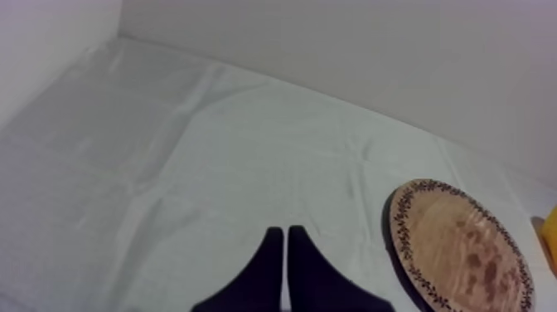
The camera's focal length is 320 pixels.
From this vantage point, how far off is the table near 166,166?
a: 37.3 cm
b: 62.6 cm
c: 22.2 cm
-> a
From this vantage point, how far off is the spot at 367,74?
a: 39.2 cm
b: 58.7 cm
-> b
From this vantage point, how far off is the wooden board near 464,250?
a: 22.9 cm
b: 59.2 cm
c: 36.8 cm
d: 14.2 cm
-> c
